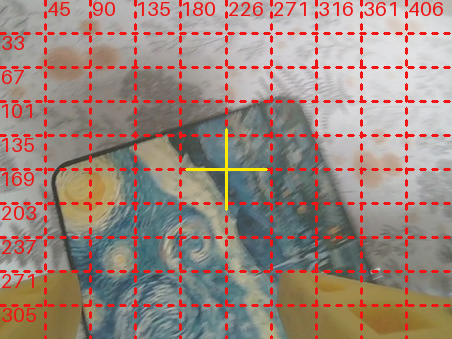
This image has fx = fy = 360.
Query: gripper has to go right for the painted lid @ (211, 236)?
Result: yes
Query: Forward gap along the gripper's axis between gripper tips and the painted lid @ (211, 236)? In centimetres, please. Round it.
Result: 11 centimeters
